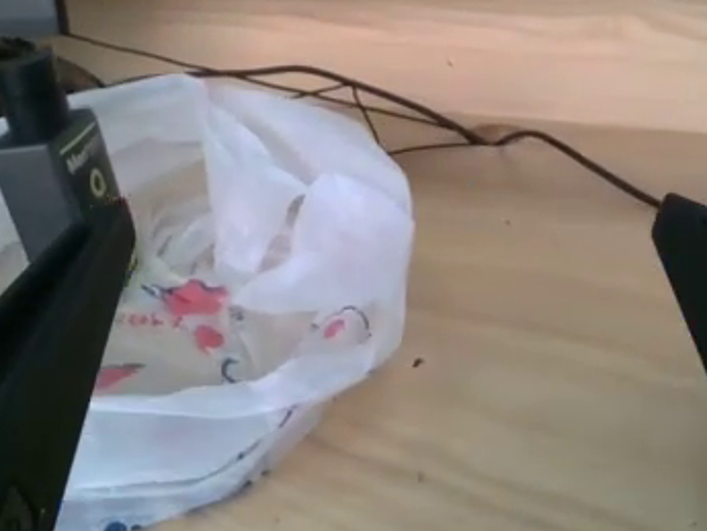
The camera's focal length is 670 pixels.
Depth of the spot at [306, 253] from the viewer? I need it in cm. 34.2
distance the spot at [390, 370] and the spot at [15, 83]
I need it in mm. 232
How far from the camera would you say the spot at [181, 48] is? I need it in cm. 69.0
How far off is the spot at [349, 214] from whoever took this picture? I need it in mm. 321
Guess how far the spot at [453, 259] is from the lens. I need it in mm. 390
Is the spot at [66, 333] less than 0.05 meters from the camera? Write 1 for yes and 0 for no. 0
